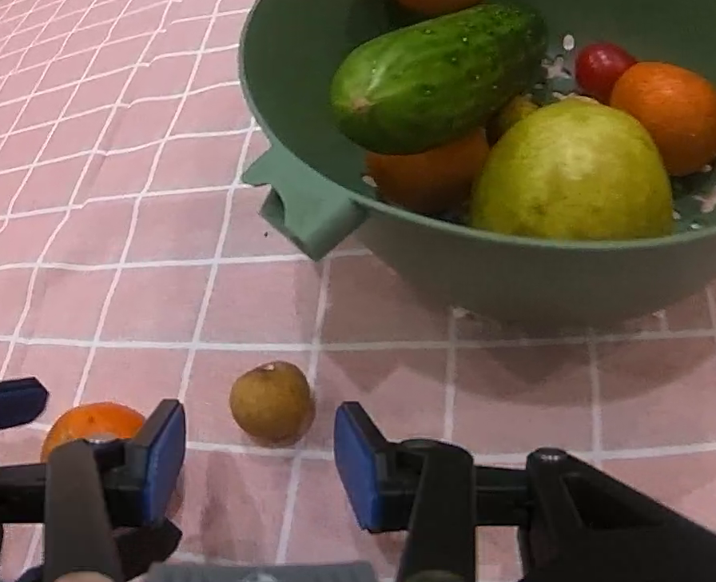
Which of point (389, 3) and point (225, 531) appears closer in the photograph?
point (225, 531)

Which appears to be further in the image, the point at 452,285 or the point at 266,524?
the point at 266,524

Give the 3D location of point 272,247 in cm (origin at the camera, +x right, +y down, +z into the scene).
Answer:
(-3.4, -1.7, 23.3)

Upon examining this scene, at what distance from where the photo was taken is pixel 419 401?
0.187m

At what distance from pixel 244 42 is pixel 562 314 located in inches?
4.94

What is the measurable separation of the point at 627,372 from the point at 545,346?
29mm

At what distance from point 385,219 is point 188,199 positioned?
15.5 cm

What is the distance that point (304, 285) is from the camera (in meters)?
0.220

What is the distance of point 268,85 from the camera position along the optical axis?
0.181 m

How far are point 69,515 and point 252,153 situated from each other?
21.5 cm

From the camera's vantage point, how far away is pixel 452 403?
18.5cm

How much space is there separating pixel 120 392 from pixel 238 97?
164 millimetres

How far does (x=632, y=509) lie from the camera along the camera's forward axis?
7.7 centimetres

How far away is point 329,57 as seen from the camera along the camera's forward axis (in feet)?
0.715

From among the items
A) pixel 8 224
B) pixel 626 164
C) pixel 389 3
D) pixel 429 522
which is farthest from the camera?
pixel 8 224

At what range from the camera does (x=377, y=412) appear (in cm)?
18.8

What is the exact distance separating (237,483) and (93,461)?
0.100m

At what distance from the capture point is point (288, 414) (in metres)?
0.178

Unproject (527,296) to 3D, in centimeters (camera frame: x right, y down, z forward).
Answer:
(4.1, 0.2, 14.1)

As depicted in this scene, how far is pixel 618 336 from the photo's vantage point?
18.3cm

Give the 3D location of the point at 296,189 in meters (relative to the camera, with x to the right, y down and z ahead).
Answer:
(-0.014, -0.023, 0.132)

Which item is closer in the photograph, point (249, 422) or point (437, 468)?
point (437, 468)

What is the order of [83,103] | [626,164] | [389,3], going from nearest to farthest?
[626,164] < [389,3] < [83,103]
